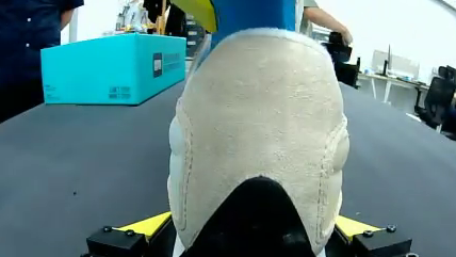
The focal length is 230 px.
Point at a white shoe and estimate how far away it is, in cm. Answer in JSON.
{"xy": [260, 107], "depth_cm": 7.1}
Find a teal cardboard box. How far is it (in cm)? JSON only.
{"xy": [128, 67], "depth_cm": 36.6}
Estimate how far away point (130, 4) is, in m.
2.69
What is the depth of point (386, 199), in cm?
17.4
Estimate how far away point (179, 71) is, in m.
0.65
